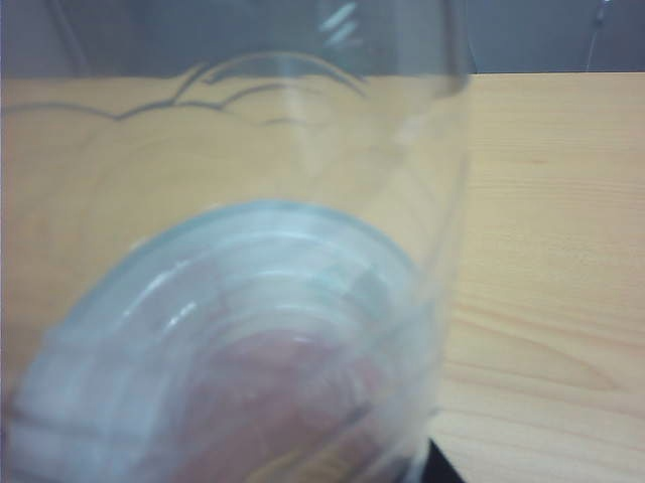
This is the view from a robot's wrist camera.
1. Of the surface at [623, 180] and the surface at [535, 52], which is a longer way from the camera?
The surface at [535, 52]
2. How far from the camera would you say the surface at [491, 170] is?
~0.337 m
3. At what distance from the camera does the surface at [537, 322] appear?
~0.221 m
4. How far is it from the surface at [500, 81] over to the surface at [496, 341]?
~0.346 m
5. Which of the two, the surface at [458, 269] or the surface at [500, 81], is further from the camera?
The surface at [500, 81]
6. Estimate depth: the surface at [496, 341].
~0.216 m
